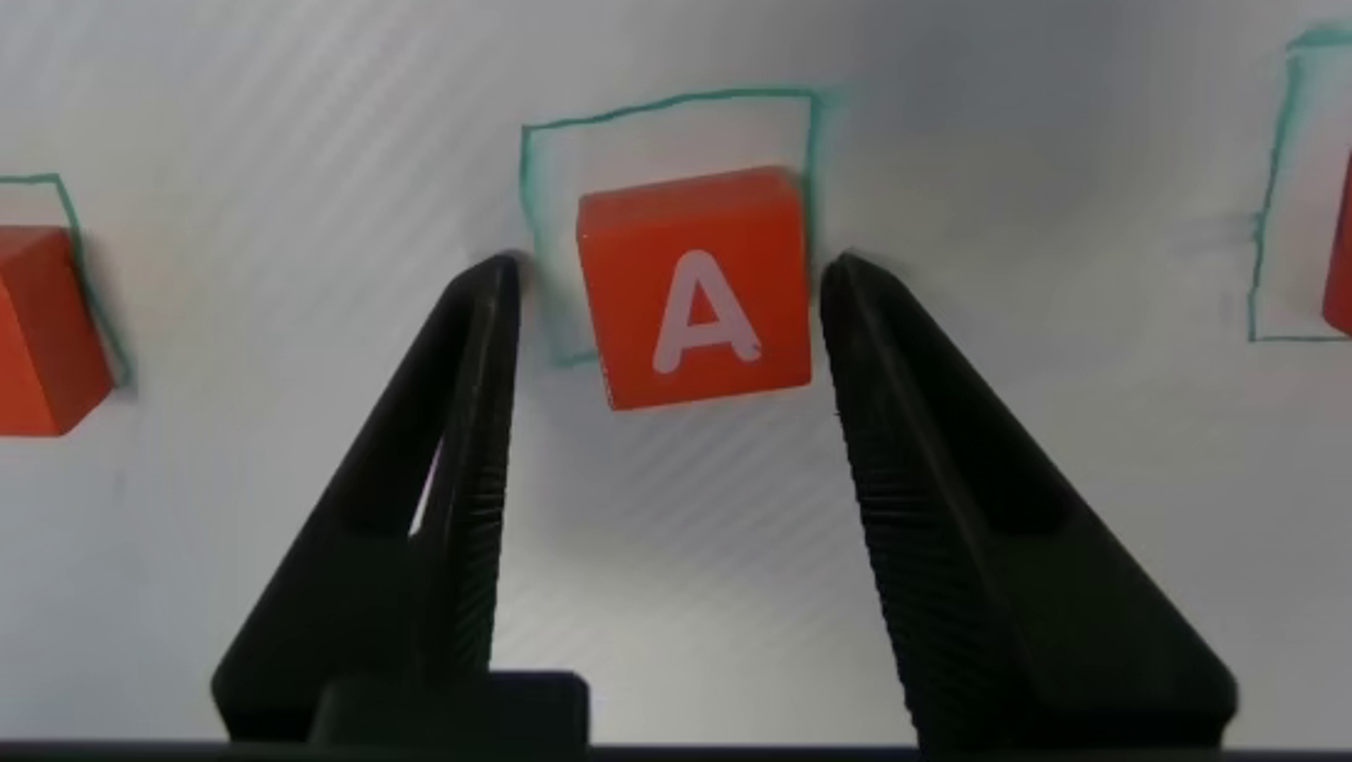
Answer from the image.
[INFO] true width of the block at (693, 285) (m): 0.029
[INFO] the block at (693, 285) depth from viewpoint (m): 0.108
